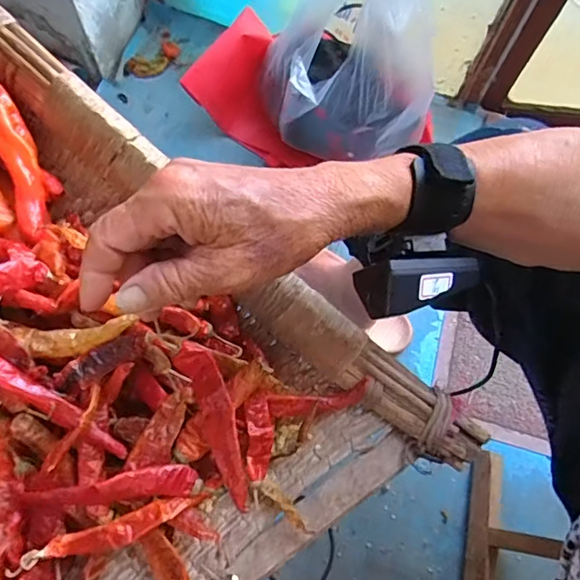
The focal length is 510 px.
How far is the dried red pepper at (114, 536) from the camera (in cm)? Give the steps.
Edges: (20, 565), (208, 496)
Real span: about 11.2 cm
Span in pixels = sqrt((208 - 20)^2 + (565 - 496)^2) = 200 px
Distance = focal length * real span / span in pixels = 510 * 11.2 / 200 = 28.6 cm
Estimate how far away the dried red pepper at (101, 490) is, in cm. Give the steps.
Edges: (21, 497), (198, 478)
Real span: about 10.1 cm
Span in pixels = sqrt((198 - 21)^2 + (497 - 478)^2) = 178 px
Distance = focal length * real span / span in pixels = 510 * 10.1 / 178 = 28.9 cm
